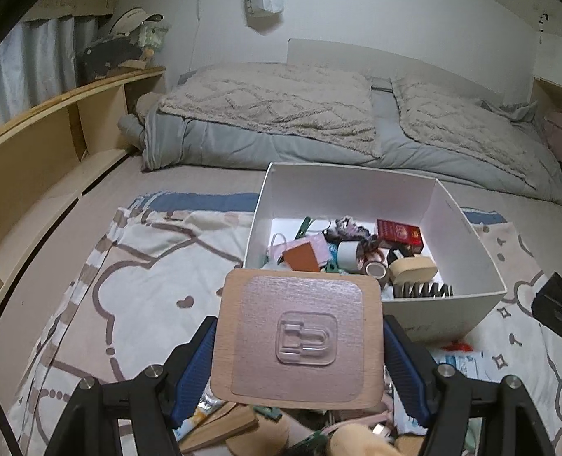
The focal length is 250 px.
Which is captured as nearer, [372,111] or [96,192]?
[96,192]

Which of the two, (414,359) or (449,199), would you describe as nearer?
(414,359)

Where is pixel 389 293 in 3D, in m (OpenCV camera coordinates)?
(0.157, 0.093, 0.336)

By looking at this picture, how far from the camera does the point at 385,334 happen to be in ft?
0.306

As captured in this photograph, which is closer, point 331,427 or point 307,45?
point 331,427

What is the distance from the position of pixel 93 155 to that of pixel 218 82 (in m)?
0.586

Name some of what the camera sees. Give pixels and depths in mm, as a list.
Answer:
- red booklet [399, 232]: 420 mm
- square wooden plate [298, 338]: 96 mm
- white box [444, 318]: 229 mm
- patterned blanket [143, 268]: 373 mm

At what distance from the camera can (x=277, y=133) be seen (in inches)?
27.78

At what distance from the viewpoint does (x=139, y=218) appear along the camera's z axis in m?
0.442

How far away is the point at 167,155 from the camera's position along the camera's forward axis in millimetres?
671

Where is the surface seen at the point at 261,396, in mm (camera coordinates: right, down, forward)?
(-9, 68, 87)

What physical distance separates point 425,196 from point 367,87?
62.7 centimetres

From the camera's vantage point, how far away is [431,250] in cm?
41.0

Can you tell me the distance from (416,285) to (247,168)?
1.861 ft

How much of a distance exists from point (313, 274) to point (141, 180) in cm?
69.0

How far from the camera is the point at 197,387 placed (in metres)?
0.077

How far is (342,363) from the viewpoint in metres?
0.091

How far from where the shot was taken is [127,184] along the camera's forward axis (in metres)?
0.628
